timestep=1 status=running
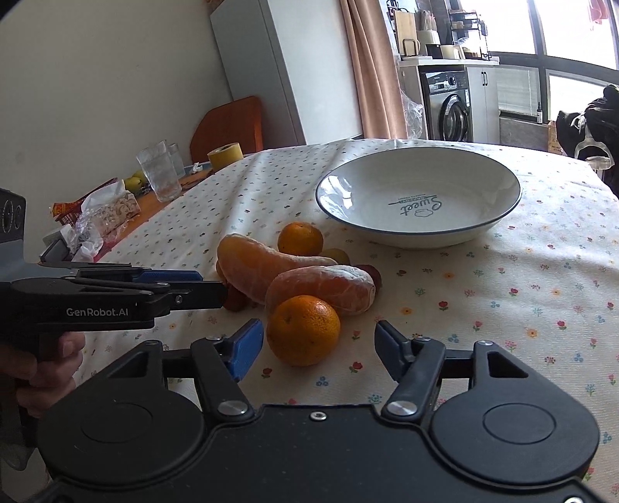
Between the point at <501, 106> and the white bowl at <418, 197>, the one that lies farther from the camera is the point at <501, 106>.
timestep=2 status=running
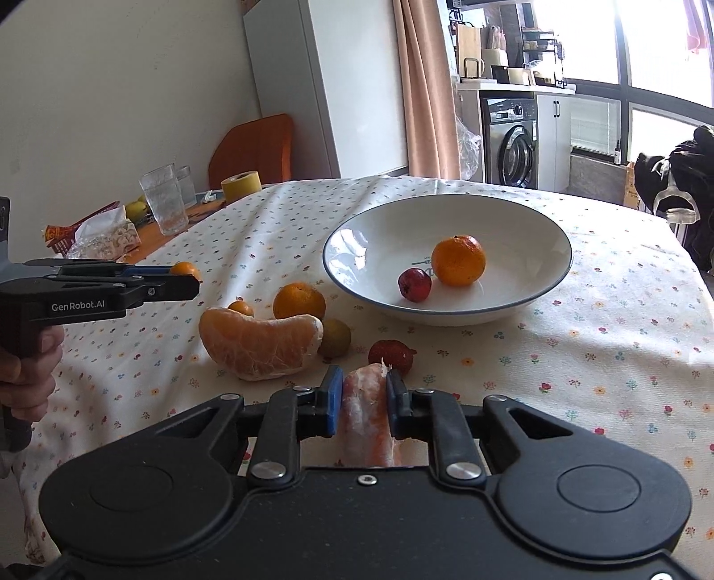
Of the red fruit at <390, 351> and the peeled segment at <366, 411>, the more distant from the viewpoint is the red fruit.
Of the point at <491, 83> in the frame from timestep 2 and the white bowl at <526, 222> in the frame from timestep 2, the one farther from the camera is the point at <491, 83> in the frame from timestep 2.
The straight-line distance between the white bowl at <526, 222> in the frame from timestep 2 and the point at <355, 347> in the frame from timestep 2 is 7.8in.
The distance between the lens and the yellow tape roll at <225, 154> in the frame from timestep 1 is 23.7in.
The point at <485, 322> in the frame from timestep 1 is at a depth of 6.3in.
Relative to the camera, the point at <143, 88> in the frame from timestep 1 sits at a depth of 39.7in.
